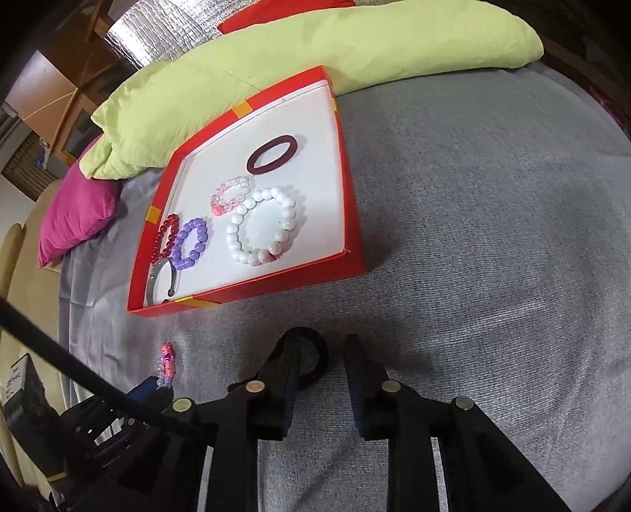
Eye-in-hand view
Which one is closer up, the spot at pixel (x=447, y=238) or the spot at pixel (x=366, y=219)?
Answer: The spot at pixel (x=447, y=238).
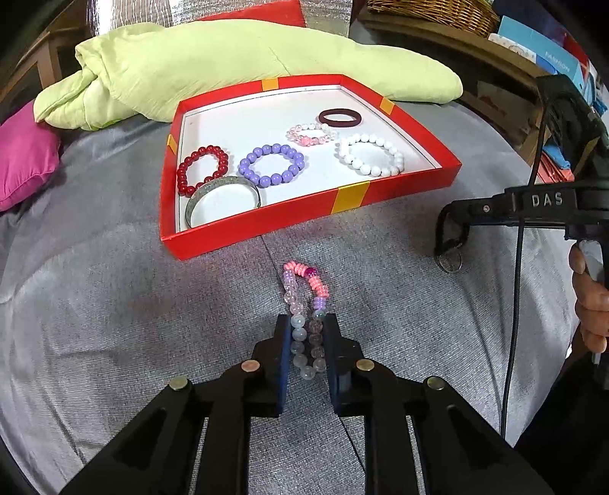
Which one is closer up, the spot at pixel (x=453, y=181) or the spot at pixel (x=165, y=115)?
Answer: The spot at pixel (x=453, y=181).
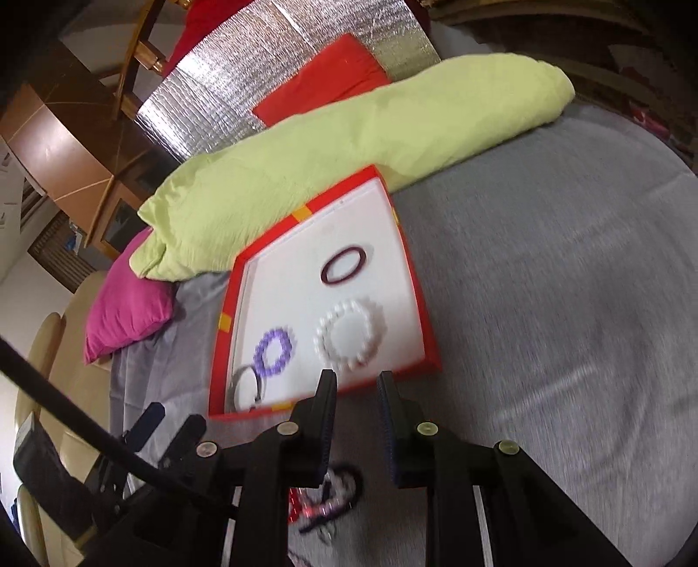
Which one is closer up, the spot at pixel (x=321, y=399) or the spot at pixel (x=165, y=174)?
Answer: The spot at pixel (x=321, y=399).
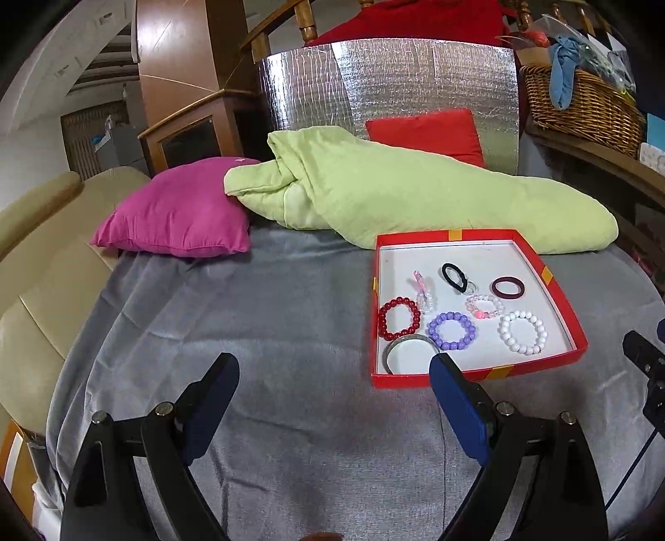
Which one is closer up, the spot at pixel (x=431, y=258) or the spot at pixel (x=521, y=378)?
Answer: The spot at pixel (x=521, y=378).
